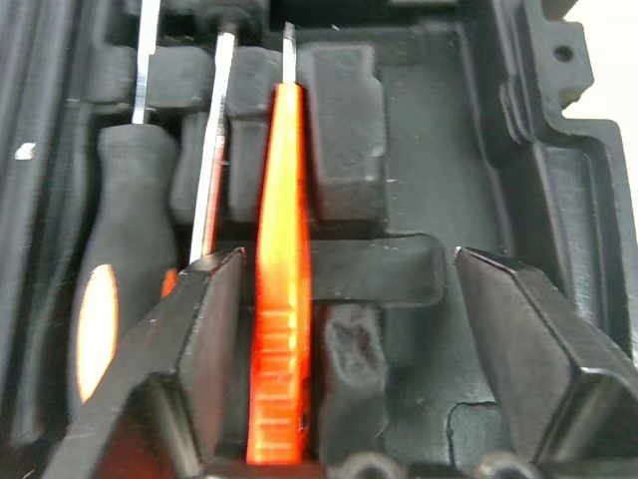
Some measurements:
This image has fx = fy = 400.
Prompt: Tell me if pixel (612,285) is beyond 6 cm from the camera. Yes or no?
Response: Yes

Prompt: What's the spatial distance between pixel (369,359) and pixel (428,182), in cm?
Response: Roughly 5.3 cm in a straight line.

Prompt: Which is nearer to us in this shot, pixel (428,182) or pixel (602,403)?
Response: Pixel (602,403) is closer to the camera.

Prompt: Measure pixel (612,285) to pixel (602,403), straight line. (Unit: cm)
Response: Best guess: 3.4 cm.

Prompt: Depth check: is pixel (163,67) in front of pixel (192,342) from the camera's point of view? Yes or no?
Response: No

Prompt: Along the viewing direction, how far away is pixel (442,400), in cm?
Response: It's roughly 10.0 cm from the lens.

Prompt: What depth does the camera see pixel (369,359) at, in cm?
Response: The depth is 8.7 cm.

